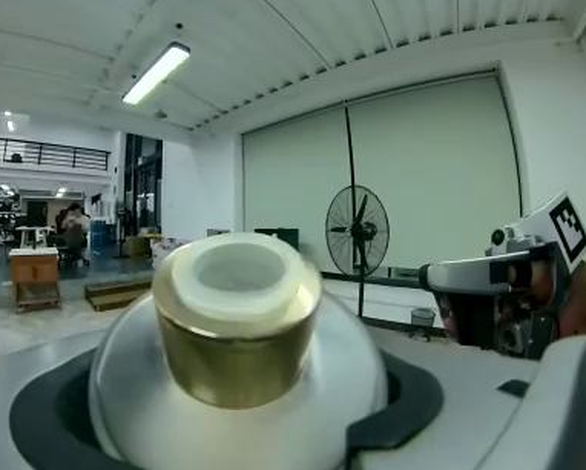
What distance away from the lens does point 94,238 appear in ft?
16.660

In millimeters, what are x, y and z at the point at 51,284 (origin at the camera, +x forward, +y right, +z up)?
(1899, -2935, -747)

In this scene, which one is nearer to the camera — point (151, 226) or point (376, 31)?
point (376, 31)

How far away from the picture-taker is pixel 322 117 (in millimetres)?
2870

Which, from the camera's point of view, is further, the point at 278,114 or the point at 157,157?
the point at 157,157

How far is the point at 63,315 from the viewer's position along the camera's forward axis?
5.961 feet

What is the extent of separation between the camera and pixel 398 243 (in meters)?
2.587

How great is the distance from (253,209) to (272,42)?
7.585 ft

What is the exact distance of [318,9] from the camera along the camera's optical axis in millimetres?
1472

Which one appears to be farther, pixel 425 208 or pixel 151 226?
pixel 151 226

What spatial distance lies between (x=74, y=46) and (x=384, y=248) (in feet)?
10.891

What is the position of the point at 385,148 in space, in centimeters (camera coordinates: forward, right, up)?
(254.8, 108.4, 95.0)

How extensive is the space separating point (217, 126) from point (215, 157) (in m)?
0.528

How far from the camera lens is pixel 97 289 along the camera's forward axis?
2.463 m

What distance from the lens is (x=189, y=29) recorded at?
4.757 ft

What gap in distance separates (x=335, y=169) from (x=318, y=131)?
0.573 meters

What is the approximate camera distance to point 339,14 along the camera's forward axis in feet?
5.050

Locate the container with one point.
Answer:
(238, 344)
